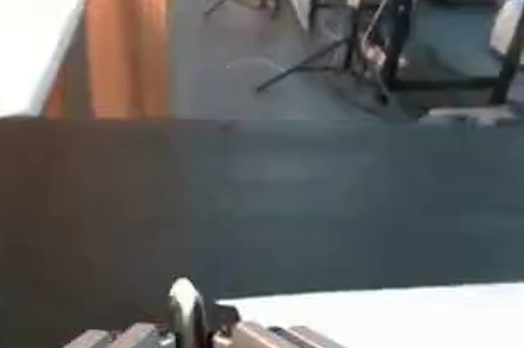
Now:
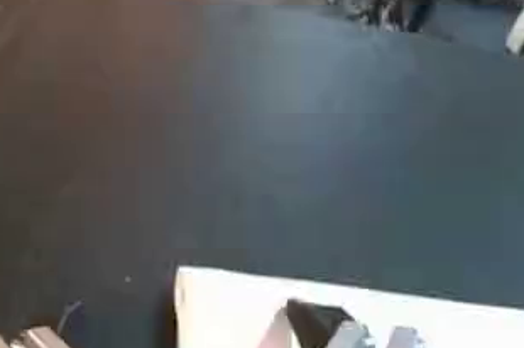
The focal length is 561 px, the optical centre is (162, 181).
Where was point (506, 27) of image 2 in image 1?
[487, 28]
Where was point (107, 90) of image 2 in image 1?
[62, 315]
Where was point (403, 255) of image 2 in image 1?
out of view
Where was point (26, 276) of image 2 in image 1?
out of view
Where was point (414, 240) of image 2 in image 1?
out of view
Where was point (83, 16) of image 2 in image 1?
[29, 187]
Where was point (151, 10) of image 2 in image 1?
[111, 159]
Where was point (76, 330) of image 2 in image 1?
out of view
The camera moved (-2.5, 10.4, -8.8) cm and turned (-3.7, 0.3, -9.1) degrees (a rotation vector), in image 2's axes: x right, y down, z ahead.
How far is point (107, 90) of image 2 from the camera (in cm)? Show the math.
In image 1: (62, 315)
Lens distortion: small
Without the rotation = (62, 315) rotated by (3.7, -0.3, 9.1) degrees = (43, 260)
Disparity in y = 260 - 90 = 170 px
Pixels from centre = 260 - 181 = 79 px
Depth = (focal length * move down - pixels from centre * move ahead) / disparity = (561 * 10.4 - 79 * (-8.8)) / 170 = (5834.4 - (-695.2)) / 170 = 6529.6 / 170 = 38.4 cm
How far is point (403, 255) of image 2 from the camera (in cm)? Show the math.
In image 1: out of view, so can't triangulate
Estimated depth ~ 29.3 cm
